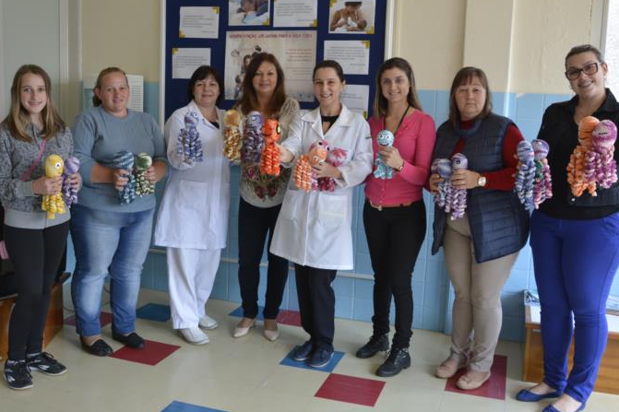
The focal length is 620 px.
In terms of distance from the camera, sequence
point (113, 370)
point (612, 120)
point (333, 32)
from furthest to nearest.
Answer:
point (333, 32), point (113, 370), point (612, 120)

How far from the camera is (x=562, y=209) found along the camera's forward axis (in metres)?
2.57

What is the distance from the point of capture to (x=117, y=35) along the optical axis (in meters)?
4.13

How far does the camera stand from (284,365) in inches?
124

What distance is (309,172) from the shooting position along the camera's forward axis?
280cm

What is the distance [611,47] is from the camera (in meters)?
3.31

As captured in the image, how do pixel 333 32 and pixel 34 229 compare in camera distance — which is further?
pixel 333 32

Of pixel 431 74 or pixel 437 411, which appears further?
pixel 431 74

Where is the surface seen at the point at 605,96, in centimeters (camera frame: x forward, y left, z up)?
(251, -121, 45)

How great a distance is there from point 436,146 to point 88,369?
1.99 meters

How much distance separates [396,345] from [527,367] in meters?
0.64

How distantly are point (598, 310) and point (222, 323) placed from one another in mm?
2072

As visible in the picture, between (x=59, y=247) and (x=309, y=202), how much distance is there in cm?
116

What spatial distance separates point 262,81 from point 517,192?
1.36 m

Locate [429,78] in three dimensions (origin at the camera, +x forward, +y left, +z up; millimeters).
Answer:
(3522, -688, 730)

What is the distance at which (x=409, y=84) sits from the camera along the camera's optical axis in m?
2.84

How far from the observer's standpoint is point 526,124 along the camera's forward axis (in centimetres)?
338

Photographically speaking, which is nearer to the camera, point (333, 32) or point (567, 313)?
point (567, 313)

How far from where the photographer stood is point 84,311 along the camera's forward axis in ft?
10.4

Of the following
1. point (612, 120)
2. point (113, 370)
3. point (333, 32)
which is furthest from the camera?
point (333, 32)

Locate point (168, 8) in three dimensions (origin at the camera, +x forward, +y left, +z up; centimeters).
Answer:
(397, 91, 128)

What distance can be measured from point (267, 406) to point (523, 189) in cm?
143

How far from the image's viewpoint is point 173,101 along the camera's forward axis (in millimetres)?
4027
